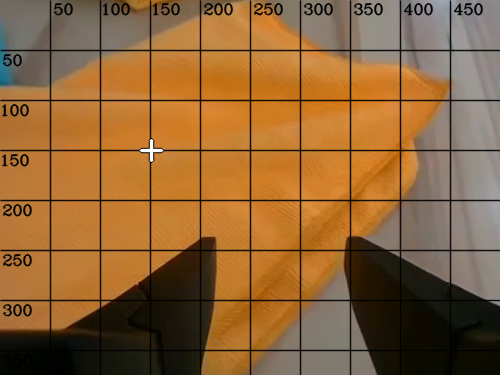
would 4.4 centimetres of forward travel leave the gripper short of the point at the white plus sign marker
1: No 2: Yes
2
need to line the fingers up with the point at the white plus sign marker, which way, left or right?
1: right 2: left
2
